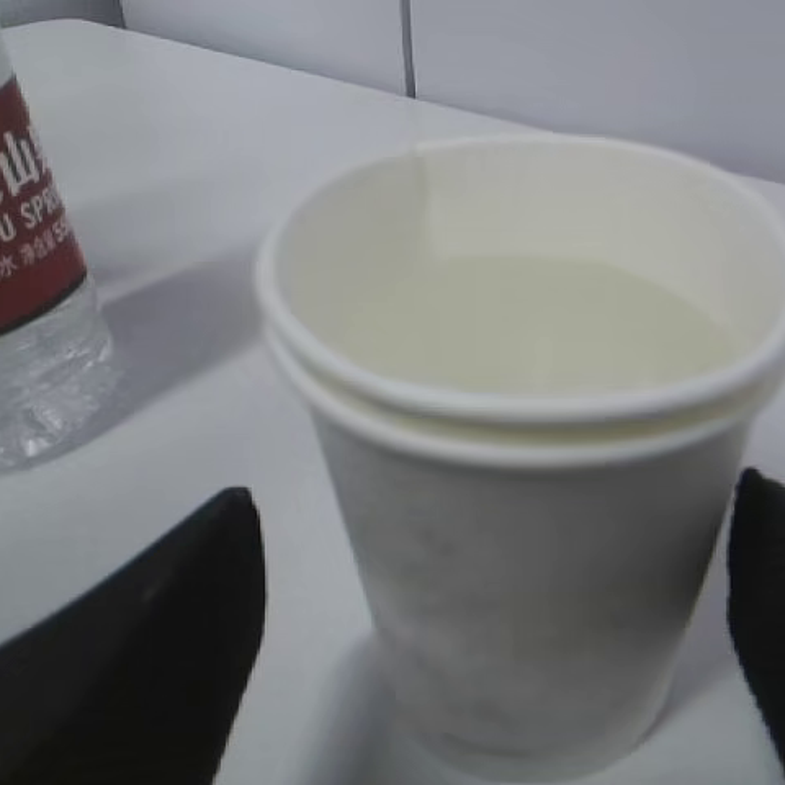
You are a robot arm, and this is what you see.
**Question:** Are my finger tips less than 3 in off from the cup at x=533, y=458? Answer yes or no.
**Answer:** Yes

